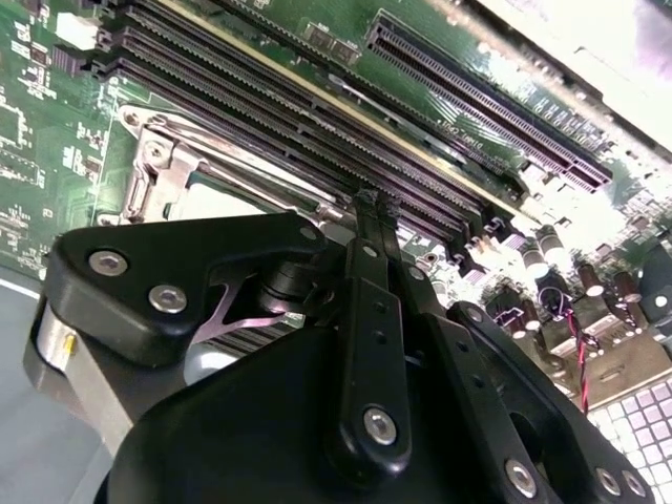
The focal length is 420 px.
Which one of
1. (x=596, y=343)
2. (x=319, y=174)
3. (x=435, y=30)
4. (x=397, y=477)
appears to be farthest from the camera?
(x=596, y=343)

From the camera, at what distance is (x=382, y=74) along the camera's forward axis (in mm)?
128

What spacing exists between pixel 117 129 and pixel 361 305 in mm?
119

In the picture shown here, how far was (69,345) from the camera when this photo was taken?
0.072 m

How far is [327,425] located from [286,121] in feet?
0.339

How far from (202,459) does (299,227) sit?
0.071 metres

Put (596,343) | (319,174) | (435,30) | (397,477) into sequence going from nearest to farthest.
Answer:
1. (397,477)
2. (435,30)
3. (319,174)
4. (596,343)

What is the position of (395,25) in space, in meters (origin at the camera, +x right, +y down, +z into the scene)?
(0.017, -0.061, 0.112)

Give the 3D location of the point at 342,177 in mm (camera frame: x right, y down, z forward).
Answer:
(3, -26, 149)

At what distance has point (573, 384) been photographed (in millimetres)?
181

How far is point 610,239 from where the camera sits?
159 mm

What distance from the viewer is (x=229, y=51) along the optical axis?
0.124 m

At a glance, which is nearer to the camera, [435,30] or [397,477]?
[397,477]

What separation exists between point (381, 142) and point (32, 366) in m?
0.111

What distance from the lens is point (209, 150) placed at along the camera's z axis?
14.7cm

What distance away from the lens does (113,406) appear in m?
0.065

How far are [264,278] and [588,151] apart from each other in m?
0.114

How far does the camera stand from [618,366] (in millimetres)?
167

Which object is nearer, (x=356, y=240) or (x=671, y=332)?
(x=356, y=240)

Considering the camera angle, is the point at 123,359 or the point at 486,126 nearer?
the point at 123,359

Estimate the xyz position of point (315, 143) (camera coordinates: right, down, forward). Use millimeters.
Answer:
(-6, -36, 142)

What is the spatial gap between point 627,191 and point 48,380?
0.177 meters

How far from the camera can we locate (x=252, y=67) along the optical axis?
0.127 m
